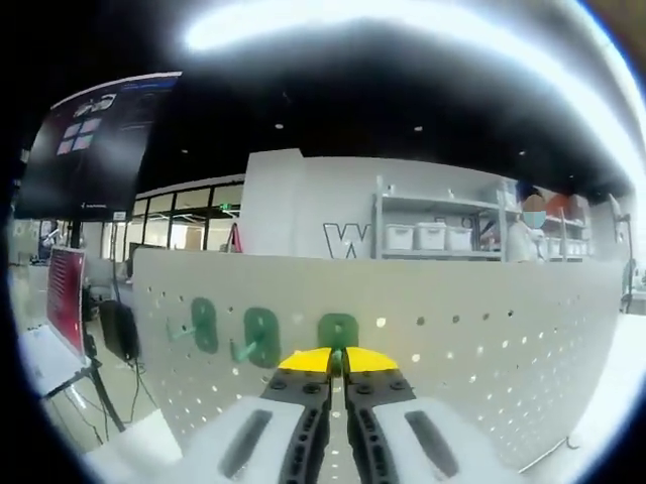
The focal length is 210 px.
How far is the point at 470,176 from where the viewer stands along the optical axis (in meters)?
2.543

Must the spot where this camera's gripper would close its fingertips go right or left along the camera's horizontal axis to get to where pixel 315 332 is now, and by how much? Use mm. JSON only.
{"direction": "left", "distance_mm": 24}

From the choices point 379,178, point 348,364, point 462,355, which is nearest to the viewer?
point 348,364

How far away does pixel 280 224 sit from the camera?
8.377 feet

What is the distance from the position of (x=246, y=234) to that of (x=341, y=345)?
2.685 m

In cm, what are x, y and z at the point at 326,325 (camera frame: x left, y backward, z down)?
(0.6, -12.4, 4.7)

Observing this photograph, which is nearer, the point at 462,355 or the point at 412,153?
the point at 462,355

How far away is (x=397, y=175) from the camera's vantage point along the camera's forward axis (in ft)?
8.657

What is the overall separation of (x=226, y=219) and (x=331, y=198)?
193.2 centimetres

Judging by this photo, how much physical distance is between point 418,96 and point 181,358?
97.04 inches

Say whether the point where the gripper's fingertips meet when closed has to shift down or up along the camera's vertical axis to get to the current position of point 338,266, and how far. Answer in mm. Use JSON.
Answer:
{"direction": "up", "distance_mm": 44}

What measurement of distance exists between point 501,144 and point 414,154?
1.321 meters

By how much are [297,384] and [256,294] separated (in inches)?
2.92

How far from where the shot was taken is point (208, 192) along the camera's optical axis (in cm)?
341.2

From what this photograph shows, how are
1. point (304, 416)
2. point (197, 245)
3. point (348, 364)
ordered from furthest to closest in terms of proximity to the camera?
point (197, 245) → point (348, 364) → point (304, 416)

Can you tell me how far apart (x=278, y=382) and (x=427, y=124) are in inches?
107.24

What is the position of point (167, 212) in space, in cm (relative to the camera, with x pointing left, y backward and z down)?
(355.6, -342.2, -75.1)

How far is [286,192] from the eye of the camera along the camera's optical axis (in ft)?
8.556

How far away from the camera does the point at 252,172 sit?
2.666 meters

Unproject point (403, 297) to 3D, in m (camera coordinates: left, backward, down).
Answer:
(-0.041, -0.122, 0.030)

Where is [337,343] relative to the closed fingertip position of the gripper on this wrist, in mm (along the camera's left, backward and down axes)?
(10, 6, 3)

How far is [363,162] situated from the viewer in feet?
8.841

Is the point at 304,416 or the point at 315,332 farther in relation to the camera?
the point at 315,332

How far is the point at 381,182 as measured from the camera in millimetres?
2038

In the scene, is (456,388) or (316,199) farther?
(316,199)

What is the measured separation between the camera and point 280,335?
0.127m

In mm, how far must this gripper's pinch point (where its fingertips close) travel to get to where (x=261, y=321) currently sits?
60
